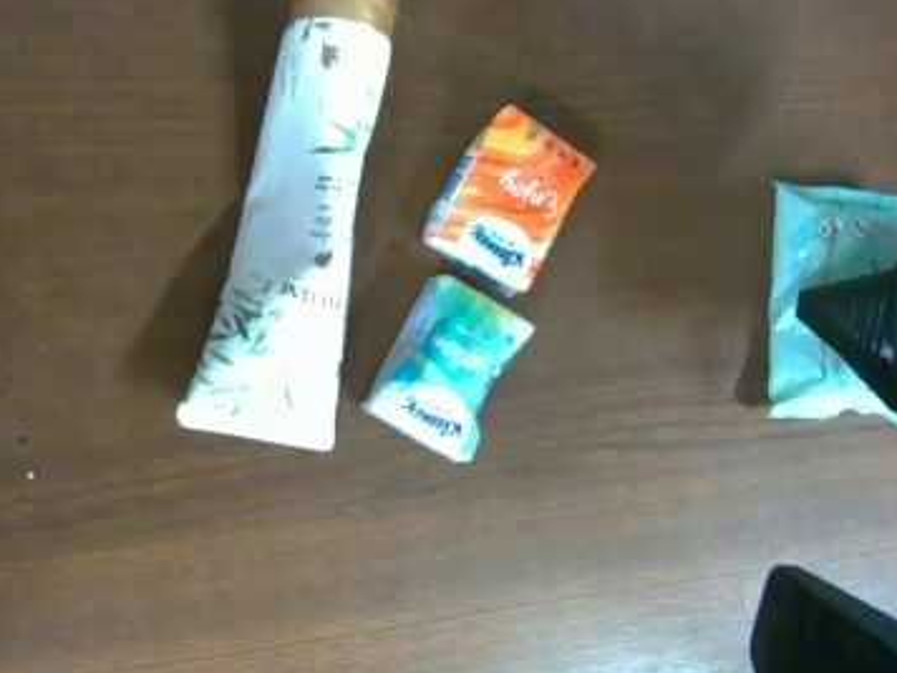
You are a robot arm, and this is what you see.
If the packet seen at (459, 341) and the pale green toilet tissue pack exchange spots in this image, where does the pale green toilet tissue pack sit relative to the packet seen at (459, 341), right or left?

Left

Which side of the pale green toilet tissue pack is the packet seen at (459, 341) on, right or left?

Left

